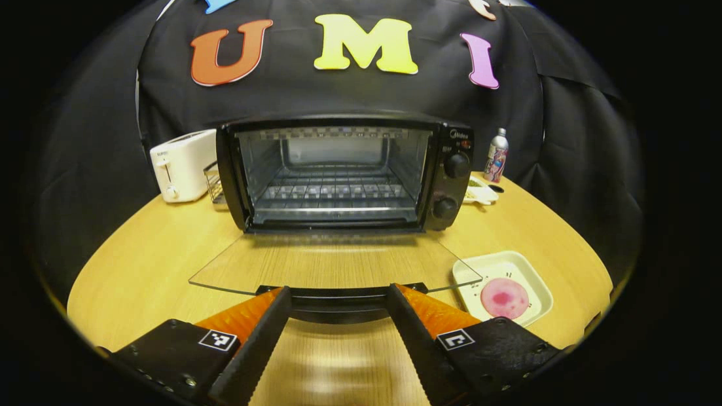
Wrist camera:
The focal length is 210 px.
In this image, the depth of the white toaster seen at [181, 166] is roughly 0.308 metres.
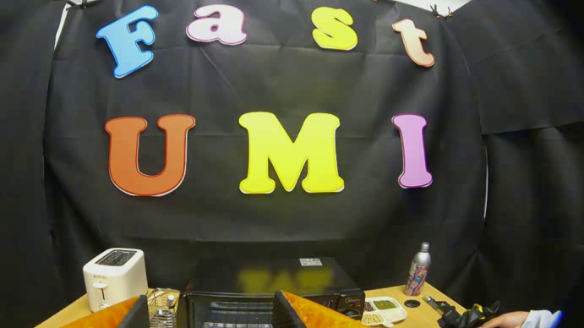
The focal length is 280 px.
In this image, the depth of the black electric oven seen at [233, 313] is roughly 0.507 metres.
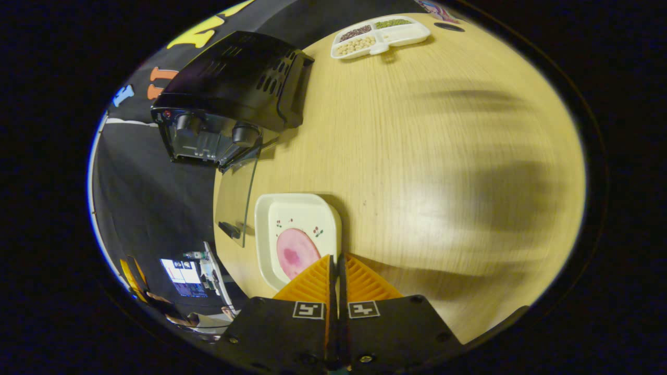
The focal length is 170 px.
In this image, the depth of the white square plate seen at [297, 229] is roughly 0.173 metres.
